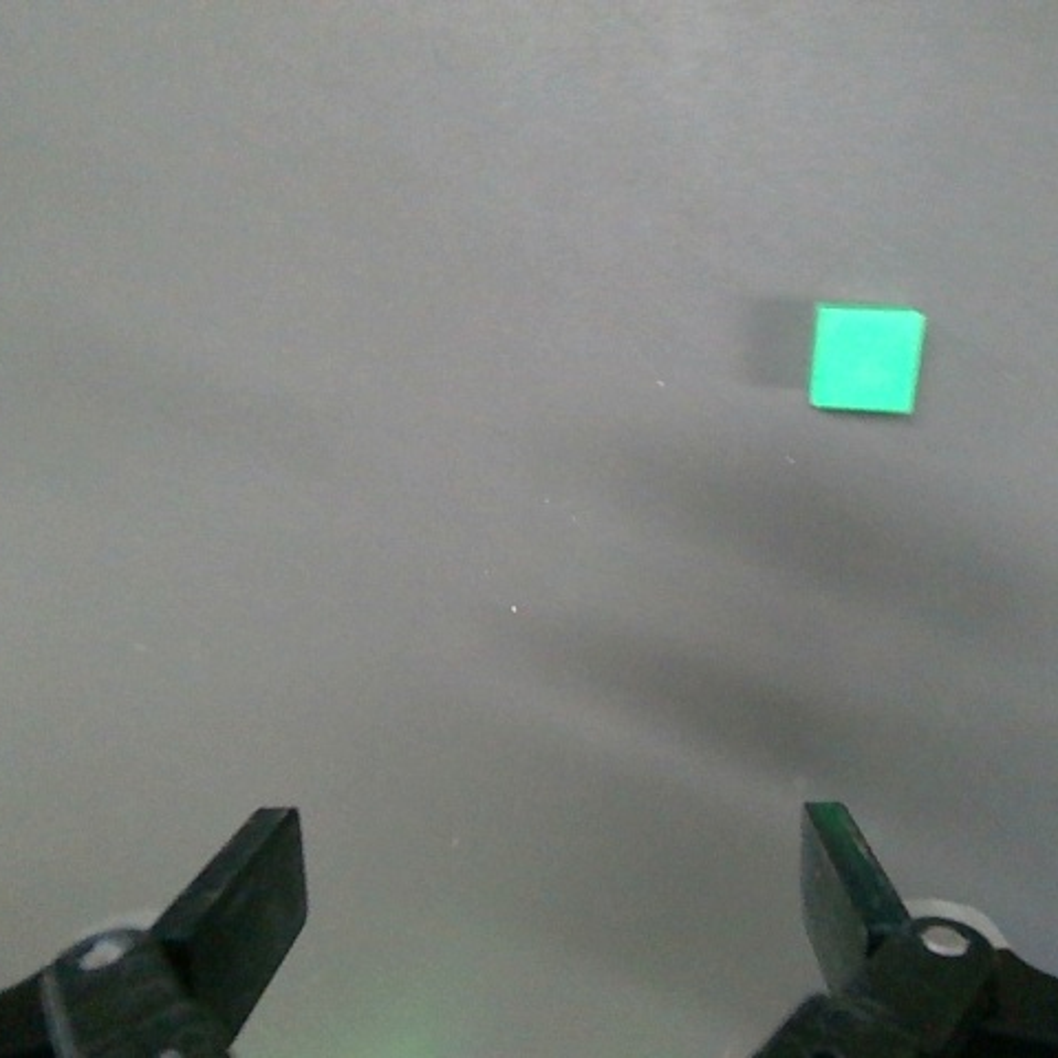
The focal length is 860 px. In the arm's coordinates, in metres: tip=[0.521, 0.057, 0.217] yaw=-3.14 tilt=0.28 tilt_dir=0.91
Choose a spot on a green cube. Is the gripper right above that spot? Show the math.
Green cube: at (862, 342)
Where the gripper would land: (671, 529)
Gap right in the image ≈ 0.071 m
Gap up in the image ≈ 0.082 m
Image right, in the arm's axes = (cos(yaw), sin(yaw)) = (cos(-3.14), sin(-3.14)) = (-1.000, -0.002)
Image up, in the arm's axes = (-sin(yaw), cos(yaw)) = (0.002, -1.000)
Move = gap right × image right + gap up × image up = 0.071 × (-1.000, -0.002) + 0.082 × (0.002, -1.000) = (-0.071, -0.082) m
Goal = tip + move = (0.521, 0.057) + (-0.071, -0.082) = (0.450, -0.025) m
Length of the move = √((-0.071)² + (-0.082)²) = 0.108 m
Lined up (within 0.02 m)? 0.108 ≥ 0.02, so no
